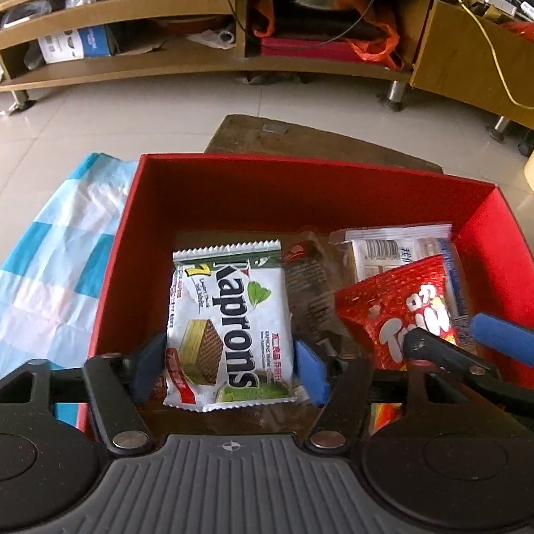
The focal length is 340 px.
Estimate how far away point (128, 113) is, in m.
0.774
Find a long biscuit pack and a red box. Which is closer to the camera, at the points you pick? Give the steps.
Long biscuit pack: at (230, 356), depth ≈ 14.4 cm
Red box: at (178, 194), depth ≈ 23.2 cm
Compare the depths: 14.4 < 23.2
Closer to the camera: long biscuit pack
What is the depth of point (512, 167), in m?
0.675
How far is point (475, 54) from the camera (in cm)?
47.6
